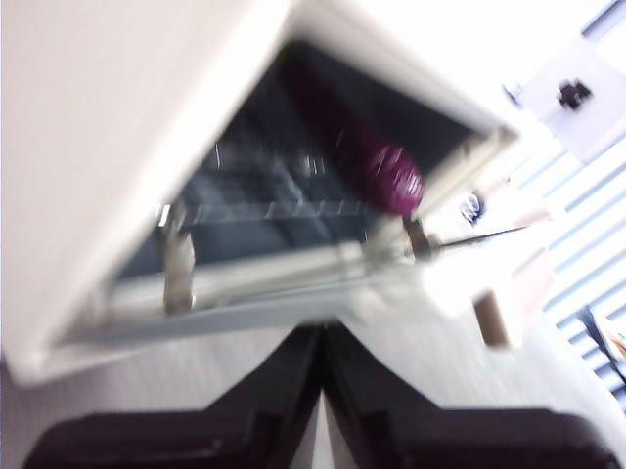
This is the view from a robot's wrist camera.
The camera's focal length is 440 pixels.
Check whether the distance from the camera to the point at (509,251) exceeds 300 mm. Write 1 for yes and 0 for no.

0

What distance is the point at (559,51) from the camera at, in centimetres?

approx. 115.8 cm

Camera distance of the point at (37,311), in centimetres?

approx. 15.7 cm

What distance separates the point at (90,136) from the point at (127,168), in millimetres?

approx. 17 mm

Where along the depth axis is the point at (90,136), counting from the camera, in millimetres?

approx. 129 mm

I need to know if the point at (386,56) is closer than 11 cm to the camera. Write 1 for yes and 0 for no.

0

